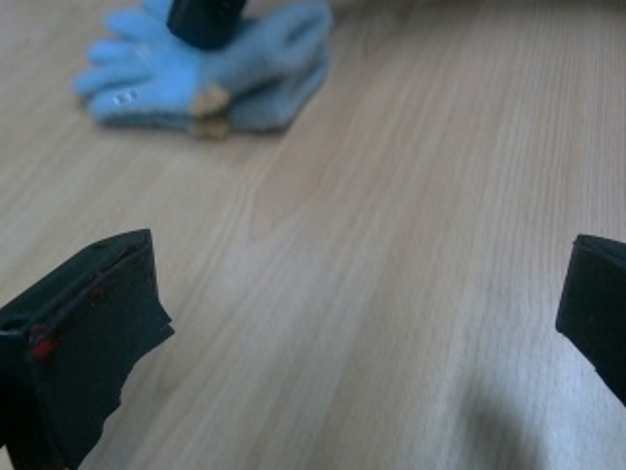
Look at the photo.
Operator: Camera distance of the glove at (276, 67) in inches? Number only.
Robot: 7.0
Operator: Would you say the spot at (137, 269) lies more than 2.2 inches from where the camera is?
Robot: yep
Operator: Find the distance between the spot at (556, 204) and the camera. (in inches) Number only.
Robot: 6.0
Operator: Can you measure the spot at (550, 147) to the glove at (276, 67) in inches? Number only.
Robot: 4.6
